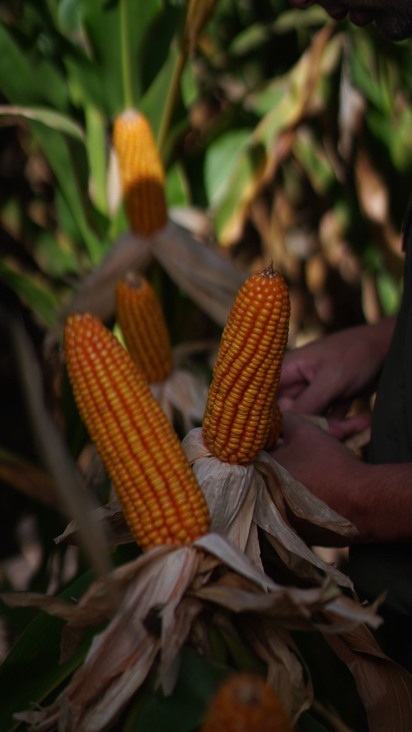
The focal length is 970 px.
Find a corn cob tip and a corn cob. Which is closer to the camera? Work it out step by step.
Corn cob tip: pixel (141, 172), depth ≈ 110.1 cm
Corn cob: pixel (132, 438), depth ≈ 67.3 cm
Depths: 67.3 < 110.1
Closer: corn cob
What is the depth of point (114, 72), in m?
1.194
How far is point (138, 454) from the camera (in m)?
0.673
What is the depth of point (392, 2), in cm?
72.6
